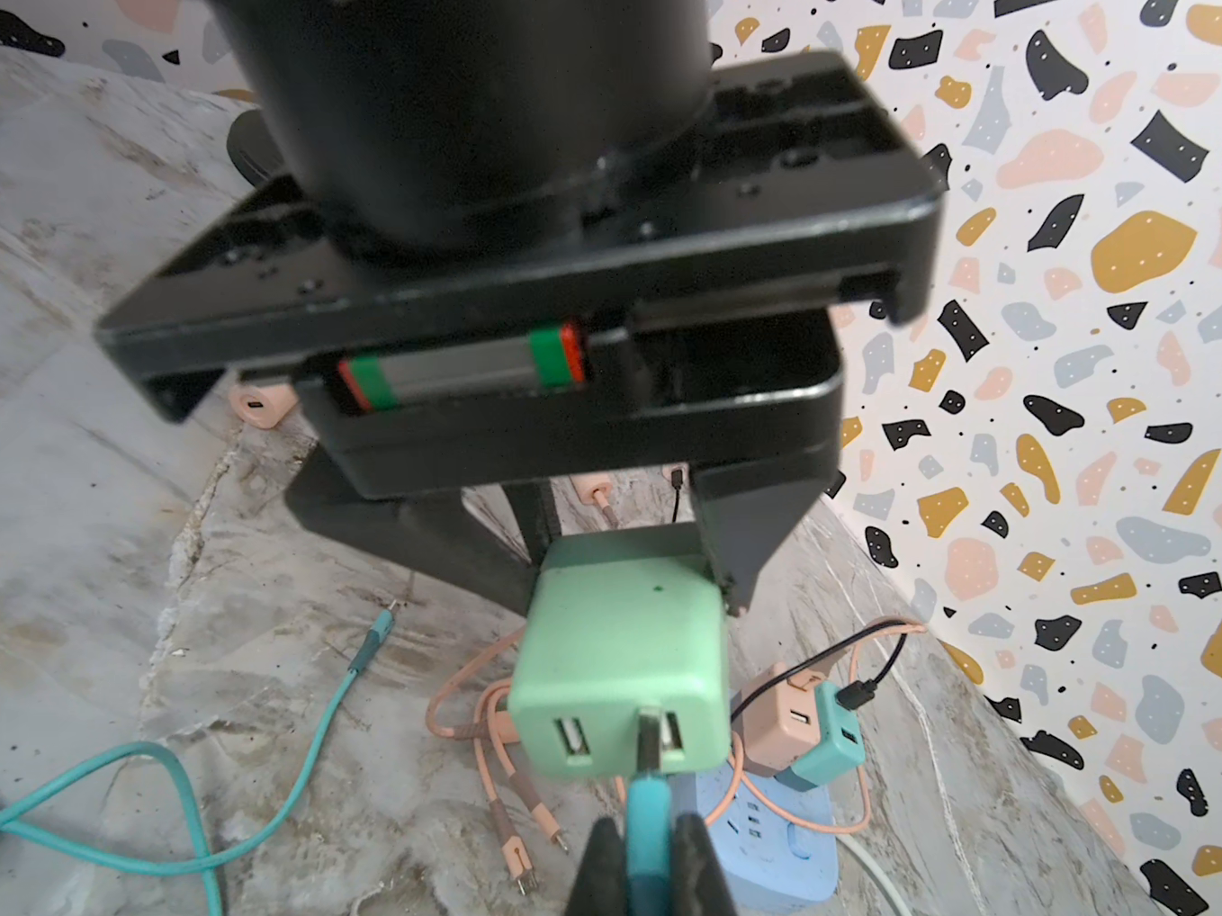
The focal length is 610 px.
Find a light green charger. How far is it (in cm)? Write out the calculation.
Pixel: (624, 629)
Edges: (606, 532), (624, 776)
Span in pixels = sqrt((624 - 606)^2 + (776 - 532)^2) = 245 px
Real span ≈ 4.9 cm
Depth = focal length * real span / span in pixels = 610 * 4.9 / 245 = 12.2 cm
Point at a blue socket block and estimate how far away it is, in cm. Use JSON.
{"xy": [774, 857], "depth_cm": 30.7}
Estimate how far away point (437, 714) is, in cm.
28.4
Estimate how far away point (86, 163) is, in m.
0.35
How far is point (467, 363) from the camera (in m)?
0.07
